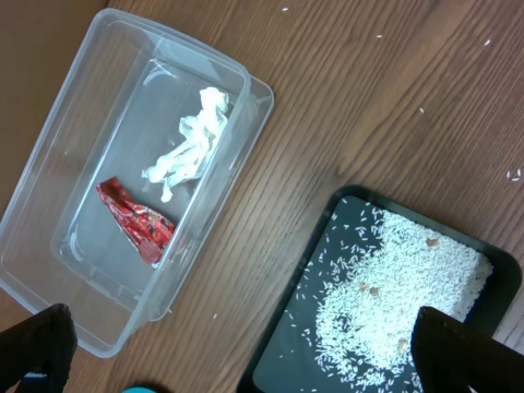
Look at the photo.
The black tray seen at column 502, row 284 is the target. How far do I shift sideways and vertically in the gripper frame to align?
right: 0.25 metres, then down: 0.15 metres
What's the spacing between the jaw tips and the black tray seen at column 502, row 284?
0.36 metres
